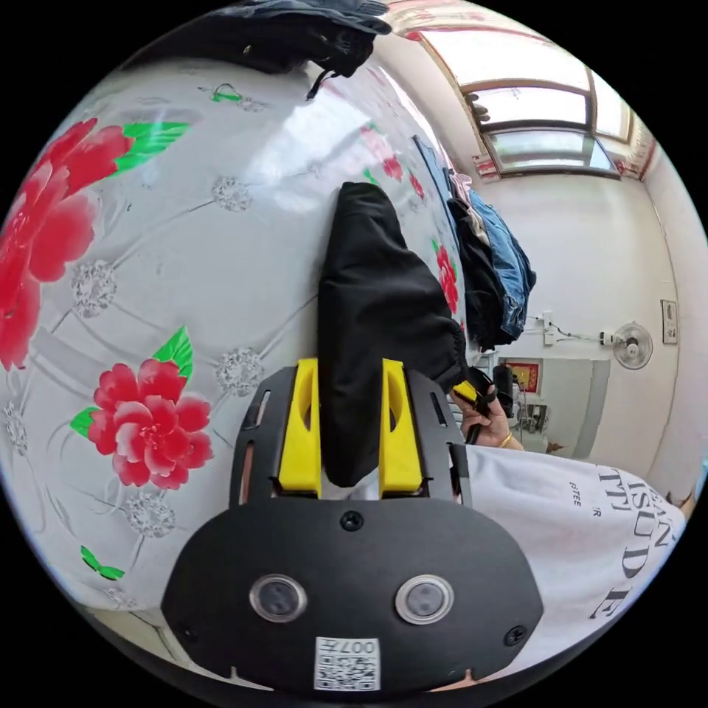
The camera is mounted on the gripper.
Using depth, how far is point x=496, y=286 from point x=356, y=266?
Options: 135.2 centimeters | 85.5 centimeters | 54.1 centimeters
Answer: 85.5 centimeters
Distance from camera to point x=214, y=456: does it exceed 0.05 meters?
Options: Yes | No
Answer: Yes
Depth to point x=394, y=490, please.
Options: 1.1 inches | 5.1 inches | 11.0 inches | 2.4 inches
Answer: 2.4 inches
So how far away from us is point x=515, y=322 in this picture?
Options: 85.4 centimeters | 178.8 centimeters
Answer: 85.4 centimeters
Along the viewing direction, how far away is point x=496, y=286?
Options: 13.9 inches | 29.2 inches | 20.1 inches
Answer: 29.2 inches
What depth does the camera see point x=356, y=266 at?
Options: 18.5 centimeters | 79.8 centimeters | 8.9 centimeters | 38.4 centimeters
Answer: 18.5 centimeters
